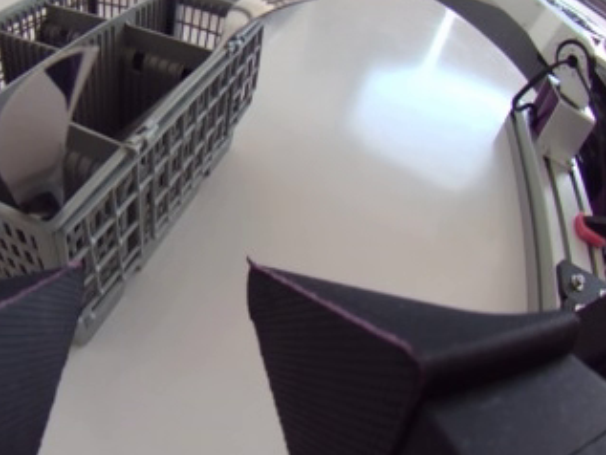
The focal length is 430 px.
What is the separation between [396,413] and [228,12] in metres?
0.27

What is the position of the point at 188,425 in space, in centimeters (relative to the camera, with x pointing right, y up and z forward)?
(-5.3, -10.7, 21.0)

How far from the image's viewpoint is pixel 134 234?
200 mm

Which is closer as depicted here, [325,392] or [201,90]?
[325,392]

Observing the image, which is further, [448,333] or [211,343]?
[211,343]

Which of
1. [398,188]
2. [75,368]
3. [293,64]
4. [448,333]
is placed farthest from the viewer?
[293,64]

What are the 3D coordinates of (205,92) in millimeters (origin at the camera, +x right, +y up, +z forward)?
(-50, 71, 216)

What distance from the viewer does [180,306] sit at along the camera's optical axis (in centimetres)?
25.2

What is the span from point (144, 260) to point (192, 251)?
36 mm

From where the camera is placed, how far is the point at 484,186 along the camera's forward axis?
0.42m

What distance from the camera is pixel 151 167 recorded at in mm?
183

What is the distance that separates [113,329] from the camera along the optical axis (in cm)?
22.8

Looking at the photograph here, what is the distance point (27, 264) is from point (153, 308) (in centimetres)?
9.9

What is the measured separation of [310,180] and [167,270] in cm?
14.4

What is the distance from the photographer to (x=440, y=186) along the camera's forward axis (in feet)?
1.31

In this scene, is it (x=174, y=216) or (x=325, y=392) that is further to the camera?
(x=174, y=216)

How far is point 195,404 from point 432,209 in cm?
25.7

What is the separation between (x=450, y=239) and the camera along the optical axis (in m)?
0.36

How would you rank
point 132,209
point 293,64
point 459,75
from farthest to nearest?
point 459,75, point 293,64, point 132,209

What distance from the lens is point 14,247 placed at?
0.15 metres

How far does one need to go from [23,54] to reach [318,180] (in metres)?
0.24

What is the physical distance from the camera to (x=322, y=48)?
1.694 ft

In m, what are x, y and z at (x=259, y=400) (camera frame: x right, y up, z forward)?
(-0.019, -0.098, 0.232)
